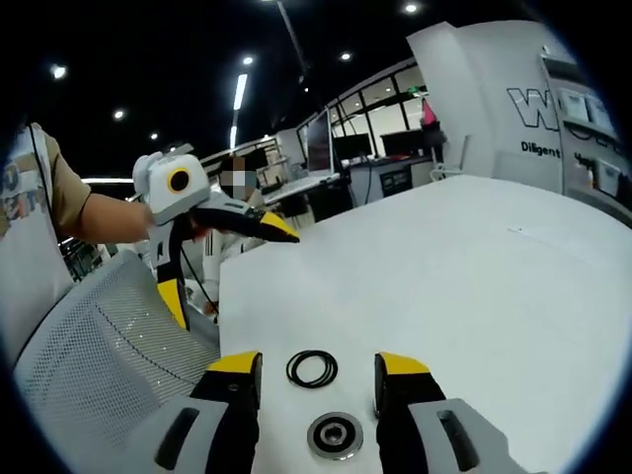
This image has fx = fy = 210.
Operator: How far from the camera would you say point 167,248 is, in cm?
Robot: 16.8 centimeters
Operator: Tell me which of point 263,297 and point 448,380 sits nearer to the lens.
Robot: Point 448,380
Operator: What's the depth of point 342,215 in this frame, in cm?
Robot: 60.1 centimeters
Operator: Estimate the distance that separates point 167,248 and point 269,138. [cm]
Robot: 452.6 centimeters
